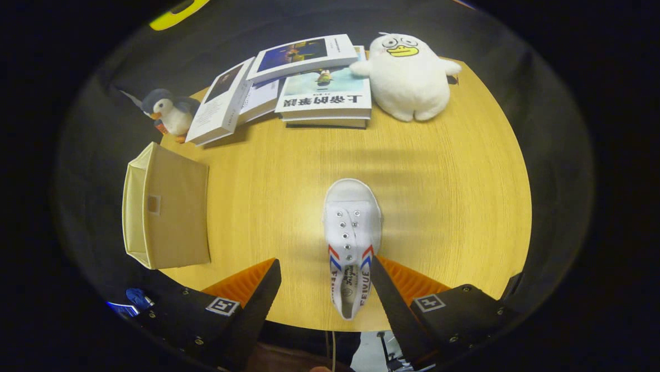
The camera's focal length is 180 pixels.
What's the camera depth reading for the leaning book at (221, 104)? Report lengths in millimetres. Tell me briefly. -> I'd estimate 313 mm.
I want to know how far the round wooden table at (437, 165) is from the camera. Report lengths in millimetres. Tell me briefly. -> Somewhere near 295 mm.
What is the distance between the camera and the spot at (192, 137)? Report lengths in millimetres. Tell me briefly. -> Roughly 328 mm from the viewpoint.
